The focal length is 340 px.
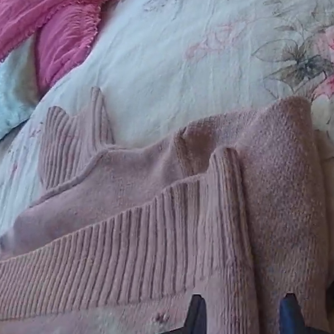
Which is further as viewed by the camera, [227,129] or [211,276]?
[227,129]

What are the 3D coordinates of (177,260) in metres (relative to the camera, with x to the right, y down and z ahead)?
(0.006, 0.057, 0.206)

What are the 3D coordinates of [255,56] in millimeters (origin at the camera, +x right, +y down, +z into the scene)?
(72, -97, 281)

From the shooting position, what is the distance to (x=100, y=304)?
221 millimetres

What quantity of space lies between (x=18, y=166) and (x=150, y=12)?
331 millimetres

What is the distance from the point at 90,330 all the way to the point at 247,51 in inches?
10.22

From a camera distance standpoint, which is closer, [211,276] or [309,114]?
[211,276]

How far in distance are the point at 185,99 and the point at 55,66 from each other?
1.395 feet

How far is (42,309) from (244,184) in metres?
0.202

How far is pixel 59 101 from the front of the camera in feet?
1.737

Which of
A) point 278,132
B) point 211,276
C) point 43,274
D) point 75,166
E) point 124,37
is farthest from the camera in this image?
point 124,37

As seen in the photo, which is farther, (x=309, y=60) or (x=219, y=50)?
(x=219, y=50)

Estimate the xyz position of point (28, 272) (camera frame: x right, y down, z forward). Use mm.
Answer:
(-143, 99, 315)

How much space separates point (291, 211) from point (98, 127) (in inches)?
10.05

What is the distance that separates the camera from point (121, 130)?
35.7 centimetres

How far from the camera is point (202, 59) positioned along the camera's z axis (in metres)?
0.331

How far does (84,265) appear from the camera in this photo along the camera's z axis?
0.265 metres

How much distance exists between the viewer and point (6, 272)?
1.134 feet

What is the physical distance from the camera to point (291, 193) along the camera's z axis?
0.166 metres

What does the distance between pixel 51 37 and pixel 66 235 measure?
511mm

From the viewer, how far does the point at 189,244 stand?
8.08 inches

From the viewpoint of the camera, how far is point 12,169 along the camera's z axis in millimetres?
573

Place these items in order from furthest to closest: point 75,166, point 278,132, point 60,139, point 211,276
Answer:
point 60,139 > point 75,166 > point 278,132 > point 211,276
